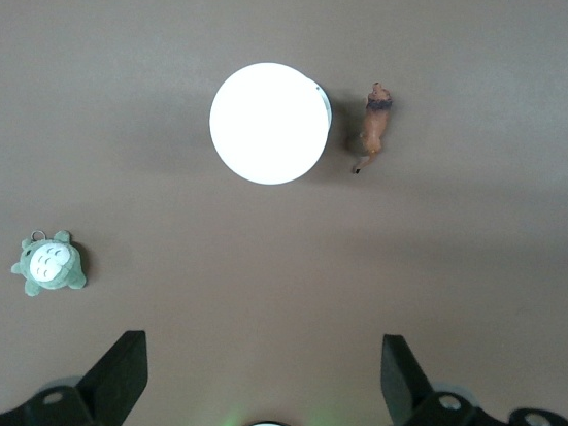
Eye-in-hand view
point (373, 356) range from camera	68 cm
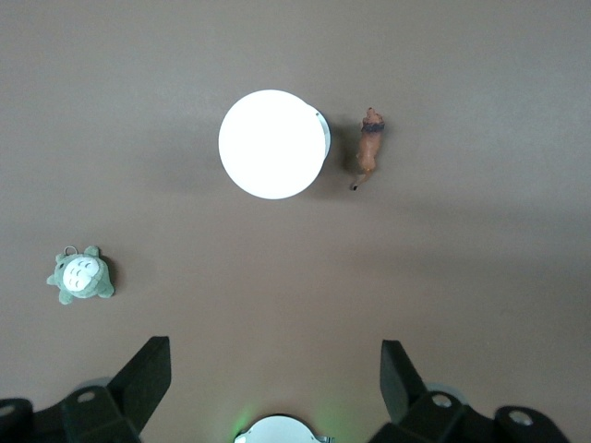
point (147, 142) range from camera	62 cm
